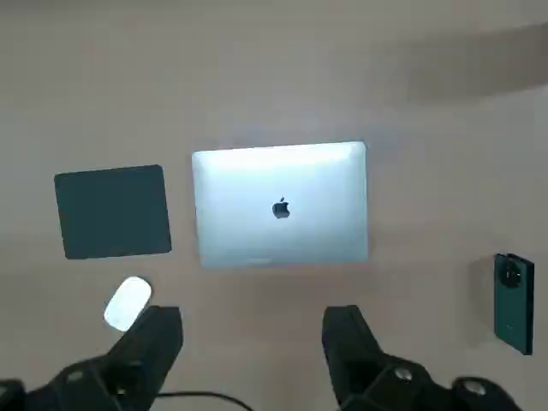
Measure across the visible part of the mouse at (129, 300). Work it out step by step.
True span: about 11.3 cm
Opposite edges: (110, 326), (145, 280)
Apparent span = sqrt((145 - 110)^2 + (326 - 280)^2) = 58 px
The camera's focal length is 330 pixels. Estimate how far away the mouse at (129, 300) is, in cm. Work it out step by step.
Depth = focal length * true span / apparent span = 330 * 11.3 / 58 = 64.3 cm
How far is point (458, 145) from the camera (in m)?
0.577
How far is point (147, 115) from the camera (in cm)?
59.6
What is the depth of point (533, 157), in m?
0.574
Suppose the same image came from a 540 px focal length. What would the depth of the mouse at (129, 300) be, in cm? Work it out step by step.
Depth = focal length * true span / apparent span = 540 * 11.3 / 58 = 105.2 cm
